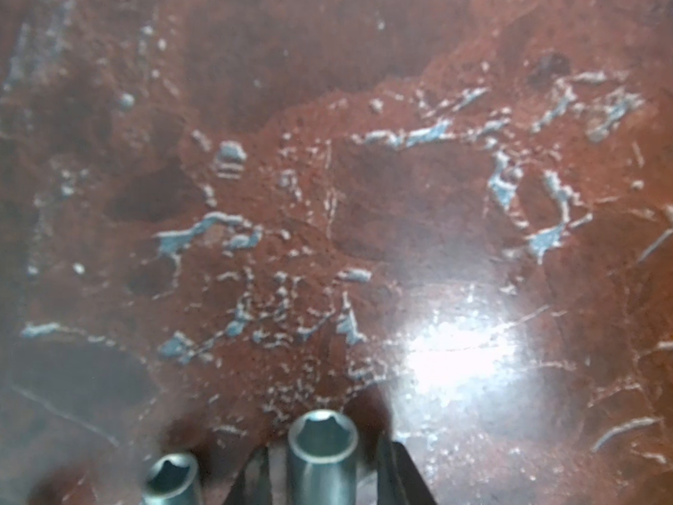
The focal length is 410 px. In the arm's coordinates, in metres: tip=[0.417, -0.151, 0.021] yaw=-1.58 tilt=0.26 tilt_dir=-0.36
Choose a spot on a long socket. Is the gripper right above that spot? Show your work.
Long socket: at (321, 438)
Where the gripper would land: (327, 460)
Offset right in the picture ≈ -0.002 m
Offset up in the picture ≈ 0.009 m
Picture right, in the arm's axes = (cos(yaw), sin(yaw)) = (cos(-1.58), sin(-1.58)) = (-0.009, -1.000)
Picture up, in the arm's axes = (-sin(yaw), cos(yaw)) = (1.000, -0.009)
Move = offset right × picture right + offset up × picture up = -0.002 × (-0.009, -1.000) + 0.009 × (1.000, -0.009) = (0.009, 0.002) m
Target = tip + move = (0.417, -0.151) + (0.009, 0.002) = (0.426, -0.149) m
Distance to move = √(0.009² + 0.002²) = 0.009 m
Lined up (within 0.02 m)? 0.009 < 0.02, so yes
